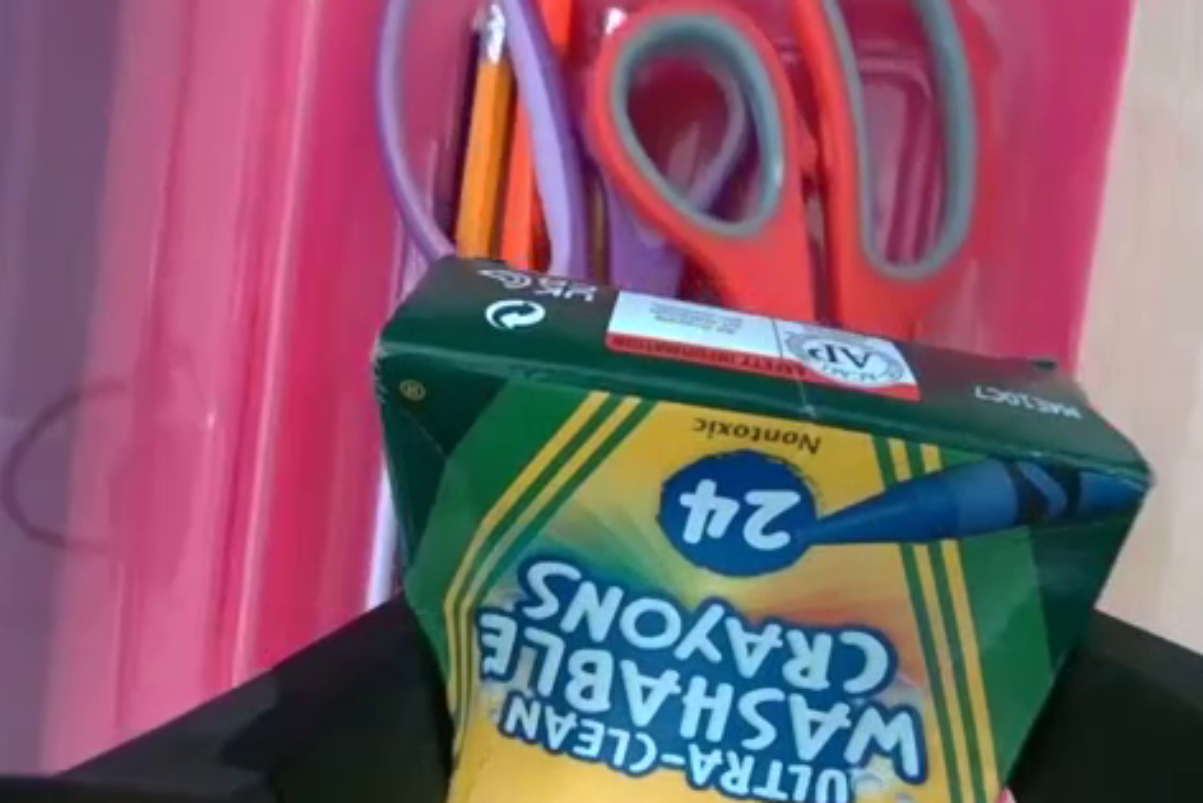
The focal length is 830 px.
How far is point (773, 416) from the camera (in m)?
0.074
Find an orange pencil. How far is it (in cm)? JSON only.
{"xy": [523, 215], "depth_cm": 16.6}
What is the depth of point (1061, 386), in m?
0.087
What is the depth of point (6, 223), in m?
0.192
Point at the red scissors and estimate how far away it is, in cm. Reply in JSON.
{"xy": [750, 251], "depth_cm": 15.5}
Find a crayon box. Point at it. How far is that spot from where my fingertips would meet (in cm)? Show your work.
Where the fingertips would meet: at (723, 605), depth ≈ 11.0 cm
Crayon box: at (768, 521), depth ≈ 7.8 cm
Ahead = object depth - fingertip depth = 7.8 - 11.0 = -3.2 cm
Right of the fingertips ≈ 0.1 cm
Down from the fingertips ≈ -1.3 cm
Total distance = sqrt(ahead^2 + right^2 + down^2) = sqrt((-3.2)^2 + 0.1^2 + (-1.3)^2) = 3.5 cm
